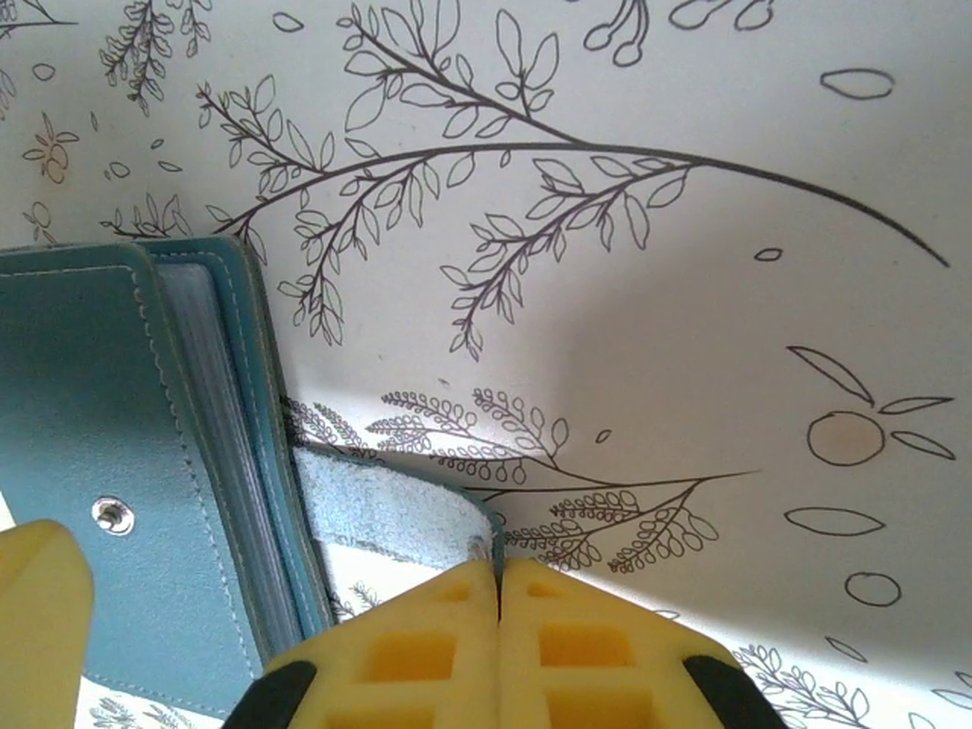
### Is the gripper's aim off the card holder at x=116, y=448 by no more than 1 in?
no

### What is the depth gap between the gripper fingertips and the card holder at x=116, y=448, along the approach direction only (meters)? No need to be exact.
About 0.02 m, forward only.

